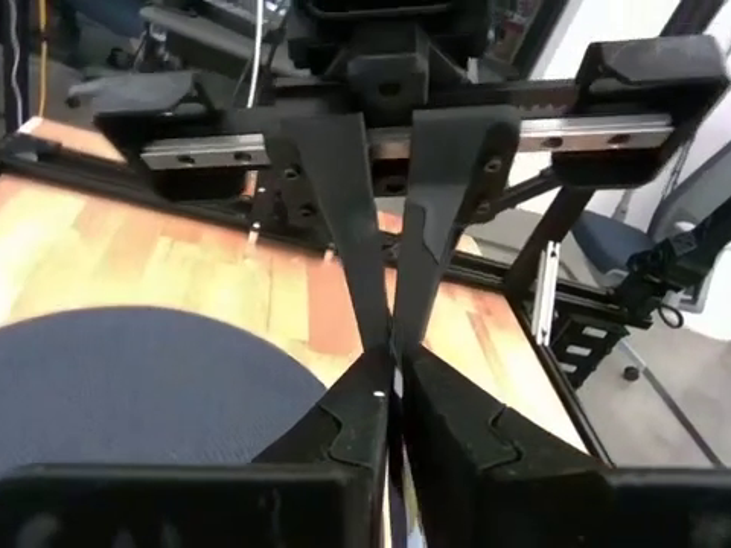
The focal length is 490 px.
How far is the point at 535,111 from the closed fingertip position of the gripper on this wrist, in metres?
0.101

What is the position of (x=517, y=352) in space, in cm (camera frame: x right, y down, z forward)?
(20.9, 10.9, 68.7)

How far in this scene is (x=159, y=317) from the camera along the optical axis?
493 millimetres

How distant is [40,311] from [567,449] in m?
0.506

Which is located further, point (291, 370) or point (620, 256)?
point (620, 256)

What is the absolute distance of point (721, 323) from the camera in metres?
3.296

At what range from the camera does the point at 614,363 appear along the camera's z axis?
2531 mm

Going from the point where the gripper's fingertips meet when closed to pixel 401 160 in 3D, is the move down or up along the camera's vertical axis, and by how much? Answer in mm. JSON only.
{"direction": "up", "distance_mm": 61}

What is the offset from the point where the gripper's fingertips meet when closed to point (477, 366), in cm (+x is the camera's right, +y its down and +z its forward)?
(13.4, 9.7, 51.8)

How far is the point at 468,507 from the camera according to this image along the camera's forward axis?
6.8 cm

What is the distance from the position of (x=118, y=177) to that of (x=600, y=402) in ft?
7.196

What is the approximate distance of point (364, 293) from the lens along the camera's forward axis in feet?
0.486

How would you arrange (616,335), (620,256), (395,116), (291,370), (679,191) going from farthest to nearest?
1. (679,191)
2. (620,256)
3. (616,335)
4. (291,370)
5. (395,116)

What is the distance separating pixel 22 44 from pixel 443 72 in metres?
1.959

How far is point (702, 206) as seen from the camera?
2280mm

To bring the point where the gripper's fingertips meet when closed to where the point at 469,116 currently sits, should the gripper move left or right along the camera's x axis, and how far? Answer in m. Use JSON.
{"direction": "right", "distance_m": 0.024}

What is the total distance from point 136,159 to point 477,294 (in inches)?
26.09

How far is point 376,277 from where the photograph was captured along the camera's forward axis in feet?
0.486

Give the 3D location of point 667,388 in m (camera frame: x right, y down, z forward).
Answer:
(1.526, 0.583, 2.503)

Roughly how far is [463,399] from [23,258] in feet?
1.821

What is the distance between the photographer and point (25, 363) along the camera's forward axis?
0.398 meters

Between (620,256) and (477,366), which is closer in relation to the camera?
(477,366)

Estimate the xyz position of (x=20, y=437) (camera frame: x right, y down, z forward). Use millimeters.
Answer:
(-252, 120, 349)

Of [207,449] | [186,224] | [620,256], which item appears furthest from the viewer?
[620,256]

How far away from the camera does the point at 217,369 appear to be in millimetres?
468

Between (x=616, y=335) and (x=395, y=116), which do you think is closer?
(x=395, y=116)

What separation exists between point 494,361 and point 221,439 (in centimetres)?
37.4
